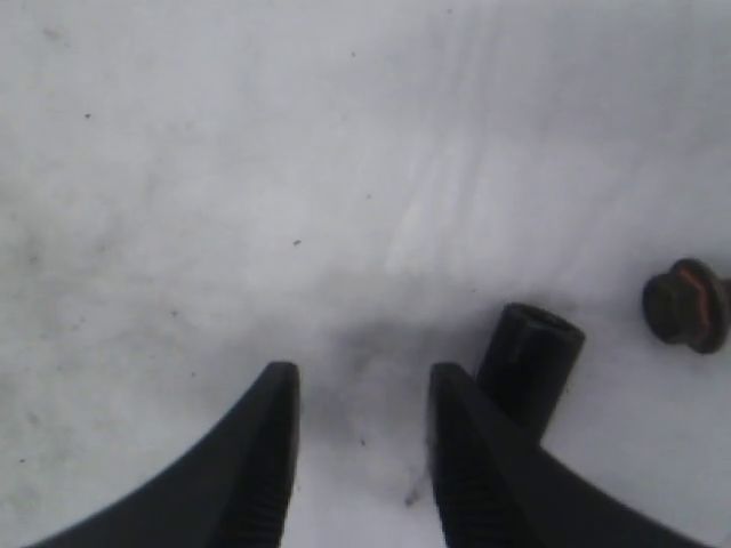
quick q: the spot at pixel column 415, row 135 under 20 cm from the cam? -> Yep.
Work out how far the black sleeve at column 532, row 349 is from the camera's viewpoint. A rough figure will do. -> It's 12 cm away.
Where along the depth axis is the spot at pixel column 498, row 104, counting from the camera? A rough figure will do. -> It's about 13 cm away.
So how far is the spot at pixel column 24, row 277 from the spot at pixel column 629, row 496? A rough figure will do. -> Best guess: 17 cm.
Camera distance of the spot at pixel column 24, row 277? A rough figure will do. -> It's roughly 15 cm from the lens.
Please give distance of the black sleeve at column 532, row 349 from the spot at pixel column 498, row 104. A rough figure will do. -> About 6 cm.
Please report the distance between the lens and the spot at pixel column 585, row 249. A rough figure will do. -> Looks like 14 cm.
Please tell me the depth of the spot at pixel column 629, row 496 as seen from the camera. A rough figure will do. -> Roughly 14 cm from the viewpoint.
